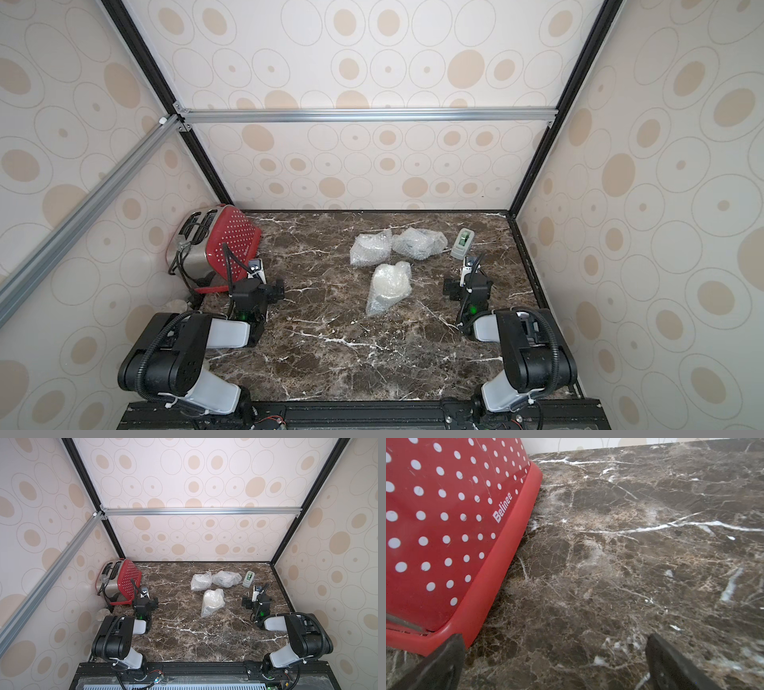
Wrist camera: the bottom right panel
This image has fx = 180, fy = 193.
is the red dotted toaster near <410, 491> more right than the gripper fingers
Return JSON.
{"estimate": false}

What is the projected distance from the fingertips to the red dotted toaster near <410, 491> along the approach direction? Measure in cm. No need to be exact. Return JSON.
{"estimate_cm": 6}

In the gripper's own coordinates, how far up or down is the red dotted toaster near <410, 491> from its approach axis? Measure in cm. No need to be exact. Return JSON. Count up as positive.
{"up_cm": 6}

